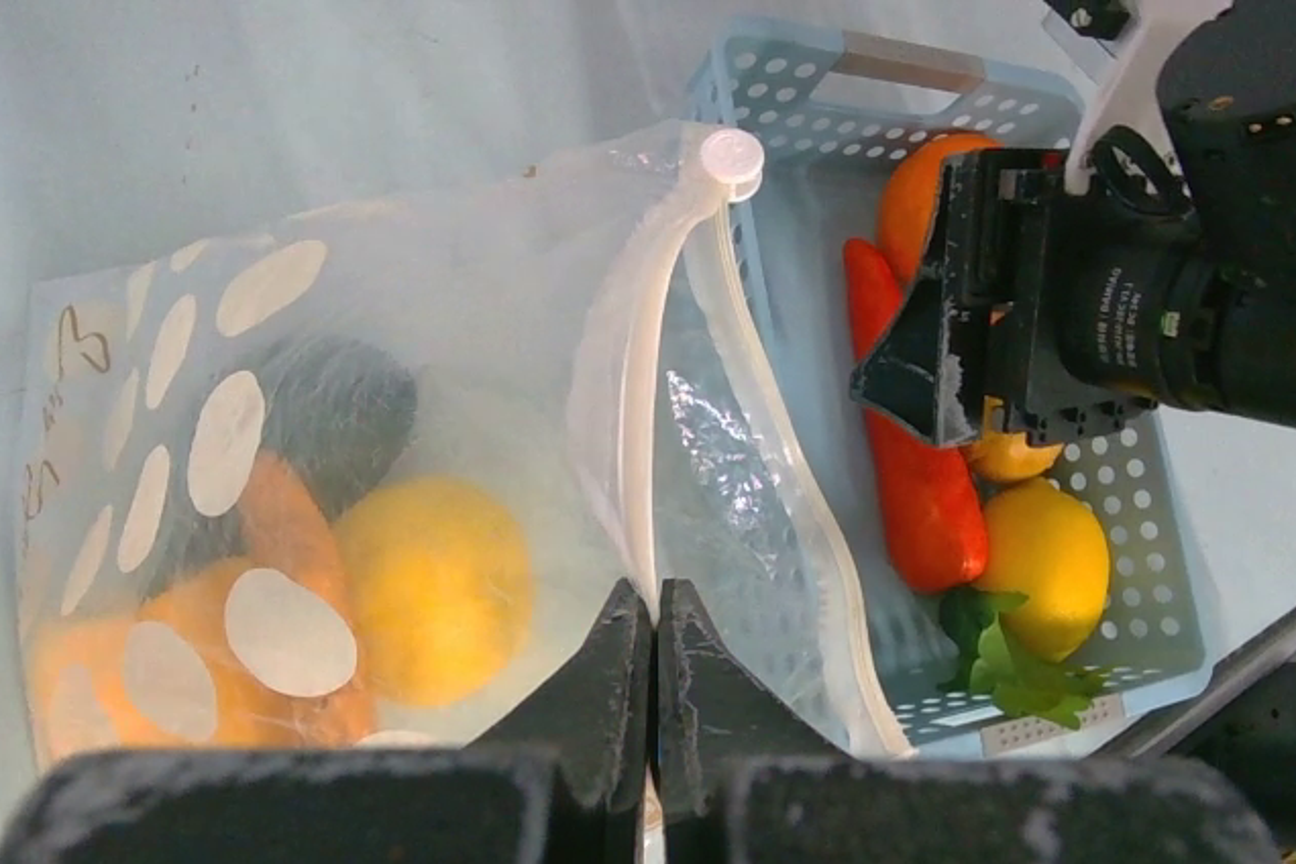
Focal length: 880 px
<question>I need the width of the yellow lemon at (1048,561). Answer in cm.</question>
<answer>7.2 centimeters</answer>
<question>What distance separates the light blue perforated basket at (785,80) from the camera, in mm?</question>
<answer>370 millimeters</answer>
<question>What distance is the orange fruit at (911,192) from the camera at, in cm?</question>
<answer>41.6 centimeters</answer>
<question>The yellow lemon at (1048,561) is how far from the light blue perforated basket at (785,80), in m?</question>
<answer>0.240 meters</answer>
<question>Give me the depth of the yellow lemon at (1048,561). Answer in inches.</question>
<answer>15.5 inches</answer>
